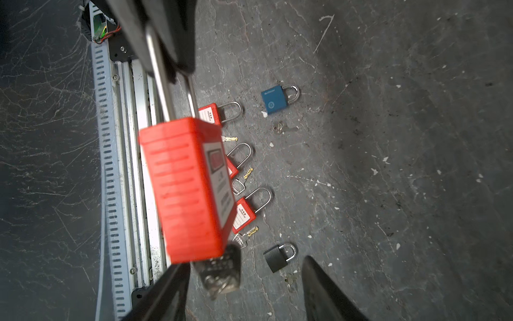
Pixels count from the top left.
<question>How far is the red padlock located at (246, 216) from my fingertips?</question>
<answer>The red padlock located at (246, 216) lies roughly 20.3 centimetres from the fingertips.</answer>
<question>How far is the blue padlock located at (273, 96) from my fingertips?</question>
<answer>The blue padlock located at (273, 96) lies roughly 26.3 centimetres from the fingertips.</answer>
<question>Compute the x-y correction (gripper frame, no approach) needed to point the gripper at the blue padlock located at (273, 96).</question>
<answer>The in-plane displacement from the gripper axis to the blue padlock located at (273, 96) amounts to 5.0 centimetres right and 4.1 centimetres up.</answer>
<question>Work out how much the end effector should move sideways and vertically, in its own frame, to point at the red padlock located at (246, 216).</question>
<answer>The alignment correction needed for the red padlock located at (246, 216) in the tool frame is 0.4 centimetres right and 12.1 centimetres down.</answer>
